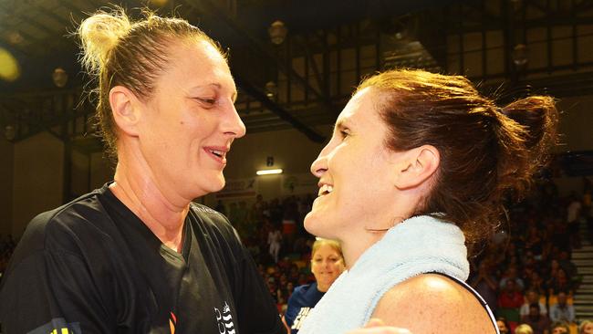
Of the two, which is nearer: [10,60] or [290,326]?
[290,326]

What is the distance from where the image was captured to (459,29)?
13539mm

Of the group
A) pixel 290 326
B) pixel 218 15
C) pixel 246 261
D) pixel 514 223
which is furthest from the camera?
pixel 514 223

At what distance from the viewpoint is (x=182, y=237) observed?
159cm

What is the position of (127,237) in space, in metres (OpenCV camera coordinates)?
(-0.39, 0.16, 1.42)

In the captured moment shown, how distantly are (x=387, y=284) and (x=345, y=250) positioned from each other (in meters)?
0.29

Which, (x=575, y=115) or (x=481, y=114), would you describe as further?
(x=575, y=115)

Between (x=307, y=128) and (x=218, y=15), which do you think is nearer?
(x=218, y=15)

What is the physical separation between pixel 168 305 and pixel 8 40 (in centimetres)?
998

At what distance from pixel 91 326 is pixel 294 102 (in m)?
13.0

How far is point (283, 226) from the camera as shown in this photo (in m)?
14.4

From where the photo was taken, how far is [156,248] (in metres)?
1.45

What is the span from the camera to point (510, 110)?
53.1 inches

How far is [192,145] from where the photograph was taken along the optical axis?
1488mm

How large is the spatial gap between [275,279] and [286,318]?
727 cm

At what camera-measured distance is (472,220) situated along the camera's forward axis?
1254 millimetres

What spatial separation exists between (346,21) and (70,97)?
11858mm

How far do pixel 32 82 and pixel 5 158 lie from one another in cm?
905

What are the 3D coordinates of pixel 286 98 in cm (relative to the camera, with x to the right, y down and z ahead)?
(-23, -166, 1488)

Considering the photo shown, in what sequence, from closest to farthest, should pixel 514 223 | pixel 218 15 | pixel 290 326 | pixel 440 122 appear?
pixel 440 122 < pixel 290 326 < pixel 218 15 < pixel 514 223

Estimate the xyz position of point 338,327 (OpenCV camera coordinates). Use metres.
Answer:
(0.07, 0.28, 1.08)

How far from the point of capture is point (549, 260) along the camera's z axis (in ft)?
34.6

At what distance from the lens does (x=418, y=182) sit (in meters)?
1.20
